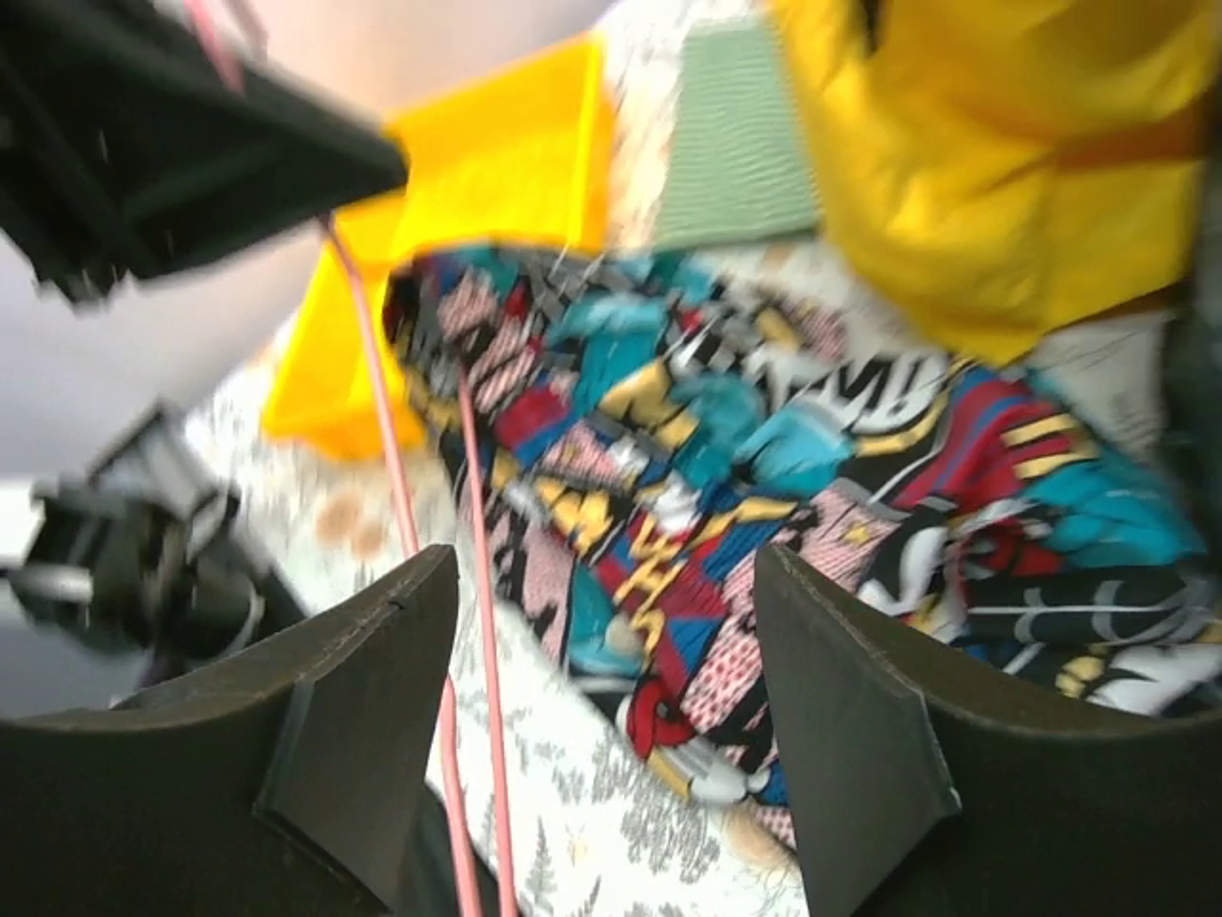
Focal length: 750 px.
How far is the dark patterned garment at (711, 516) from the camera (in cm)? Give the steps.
Real size ≈ 28.8 cm
Edges: (497, 587), (1059, 401)
Apparent size = √((1059 - 497)² + (587 - 401)²) = 592 px
Distance from the camera = focal length × real size / apparent size = 750 × 28.8 / 592 = 36.5 cm
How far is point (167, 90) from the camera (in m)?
0.199
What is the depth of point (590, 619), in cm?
39.4
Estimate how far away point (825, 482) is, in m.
0.344
